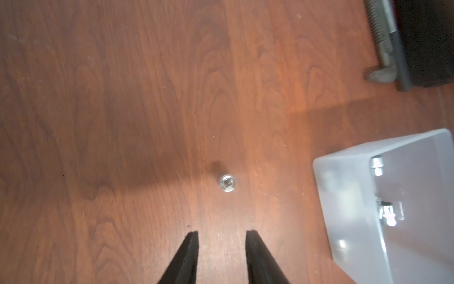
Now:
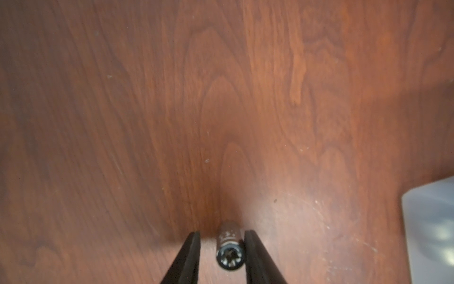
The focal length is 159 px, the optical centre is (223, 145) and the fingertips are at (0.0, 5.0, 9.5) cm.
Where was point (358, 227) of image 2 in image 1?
[293, 179]
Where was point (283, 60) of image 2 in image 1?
[252, 90]
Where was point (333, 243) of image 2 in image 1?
[281, 189]
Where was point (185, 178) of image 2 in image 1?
[200, 145]
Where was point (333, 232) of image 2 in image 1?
[280, 182]
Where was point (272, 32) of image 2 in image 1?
[247, 76]
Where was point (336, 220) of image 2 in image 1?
[282, 175]
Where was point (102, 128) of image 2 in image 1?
[156, 114]
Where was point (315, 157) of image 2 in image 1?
[269, 139]
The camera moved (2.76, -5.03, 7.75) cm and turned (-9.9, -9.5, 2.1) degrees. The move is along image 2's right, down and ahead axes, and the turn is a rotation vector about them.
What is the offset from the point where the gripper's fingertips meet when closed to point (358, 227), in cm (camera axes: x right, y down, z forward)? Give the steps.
Same point in image 1: (293, 179)
Lens distortion: small
Without the rotation = (293, 179) rotated by (9.9, 9.5, -2.1) degrees = (326, 150)
Disparity in y = 150 − 227 = -77 px
Pixels from centre = 150 − 145 = 5 px
Depth = (focal length × move down − pixels from centre × move ahead) ÷ disparity = (159 × (-5.03) − 5 × 7.75) ÷ (-77) = (-799.77 − 38.75) ÷ (-77) = -838.52 ÷ (-77) = 10.9 cm
Right of the camera ≈ 9.3 cm
Down from the camera ≈ 5.2 cm
From the fingertips = (right, down, depth) − fingertips = (9.3, 5.2, 10.9) − (0.0, 5.0, 9.5) = (9.3, 0.2, 1.4) cm
If I closed now, would that point be between the fingertips? no
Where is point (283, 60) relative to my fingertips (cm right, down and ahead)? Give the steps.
Same point in image 1: (252, 90)
Lens distortion: small
Without the rotation = (252, 90) rotated by (9.9, 9.5, -2.1) degrees = (281, 52)
Disparity in y = 52 − 60 = -8 px, too small to triangulate
Estimated depth ≈ 9.6 cm
Right of the camera ≈ 3.6 cm
Down from the camera ≈ -4.8 cm
From the fingertips = (right, down, depth) − fingertips = (3.6, -4.8, 9.6) − (0.0, 5.0, 9.5) = (3.6, -9.8, 0.1) cm
If I closed now, would that point be between the fingertips? no
